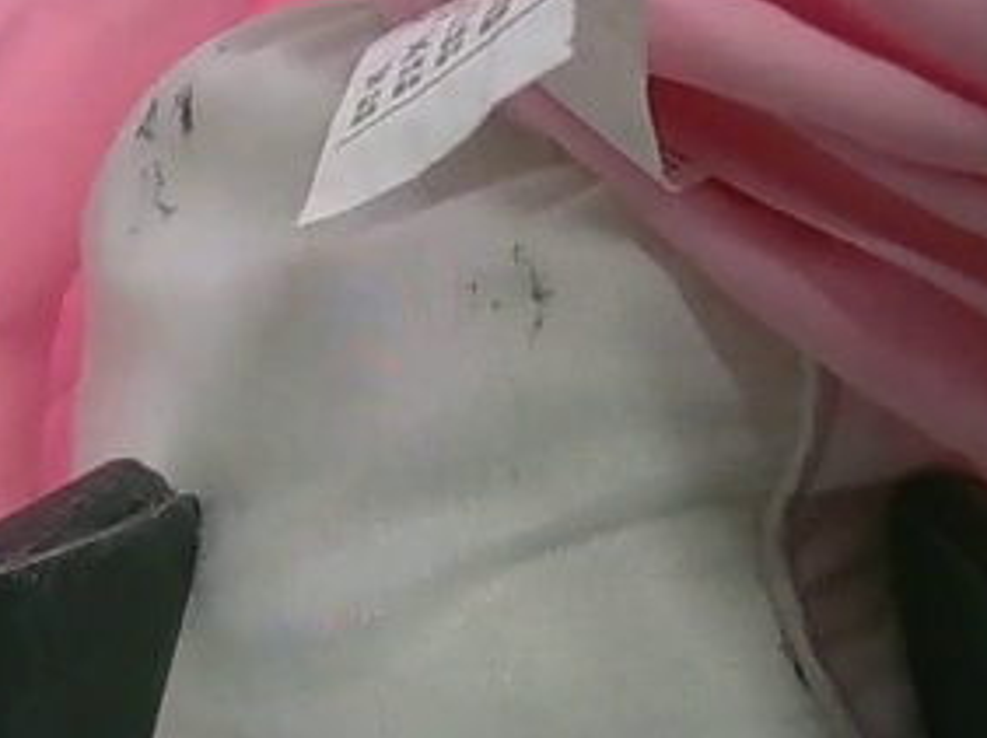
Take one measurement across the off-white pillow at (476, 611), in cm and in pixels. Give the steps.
Real size ≈ 6.8 cm
Opposite edges: (177, 660), (882, 547)
Apparent size = √((882 − 177)² + (660 − 547)²) = 714 px
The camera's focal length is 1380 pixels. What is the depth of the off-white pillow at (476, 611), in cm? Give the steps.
Depth = focal length × real size ÷ apparent size = 1380 × 6.8 ÷ 714 = 13.1 cm
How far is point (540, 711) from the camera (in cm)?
12.0
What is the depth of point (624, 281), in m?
0.12
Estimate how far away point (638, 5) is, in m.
0.11
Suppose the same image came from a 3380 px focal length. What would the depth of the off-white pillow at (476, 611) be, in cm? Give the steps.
Depth = focal length × real size ÷ apparent size = 3380 × 6.8 ÷ 714 = 32.2 cm
